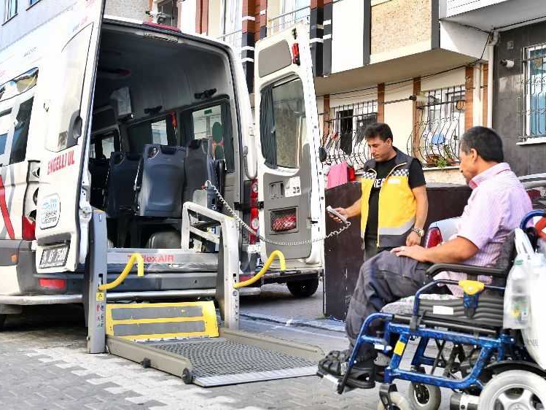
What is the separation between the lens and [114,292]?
21.6 feet

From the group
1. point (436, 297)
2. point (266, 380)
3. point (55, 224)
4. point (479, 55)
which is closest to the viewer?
point (436, 297)

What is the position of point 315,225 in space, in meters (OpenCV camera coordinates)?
(0.37, 0.18, 6.49)

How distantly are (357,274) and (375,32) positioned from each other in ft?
25.2

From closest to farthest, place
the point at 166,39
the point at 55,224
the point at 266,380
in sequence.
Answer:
the point at 266,380 → the point at 55,224 → the point at 166,39

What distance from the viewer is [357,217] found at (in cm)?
783

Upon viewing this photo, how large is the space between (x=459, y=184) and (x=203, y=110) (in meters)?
2.92

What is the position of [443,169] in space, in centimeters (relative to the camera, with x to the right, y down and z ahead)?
(330, -68, 1412)

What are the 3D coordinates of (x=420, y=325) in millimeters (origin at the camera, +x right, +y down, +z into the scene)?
(740, 604, 3660)

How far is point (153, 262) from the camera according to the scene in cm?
685

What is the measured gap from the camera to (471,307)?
346 centimetres

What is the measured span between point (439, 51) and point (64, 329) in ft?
27.6

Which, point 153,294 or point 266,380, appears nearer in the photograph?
point 266,380

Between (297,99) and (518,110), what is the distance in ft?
25.3

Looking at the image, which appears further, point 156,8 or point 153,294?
point 156,8

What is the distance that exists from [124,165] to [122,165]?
2 centimetres

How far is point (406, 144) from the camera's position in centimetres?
1506

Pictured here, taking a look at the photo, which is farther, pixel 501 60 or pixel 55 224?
pixel 501 60

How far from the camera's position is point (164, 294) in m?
6.76

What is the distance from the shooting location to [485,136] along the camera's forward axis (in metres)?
3.82

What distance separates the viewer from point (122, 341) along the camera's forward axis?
236 inches

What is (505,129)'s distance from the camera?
13.4 metres

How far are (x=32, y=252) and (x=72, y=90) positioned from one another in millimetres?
1435
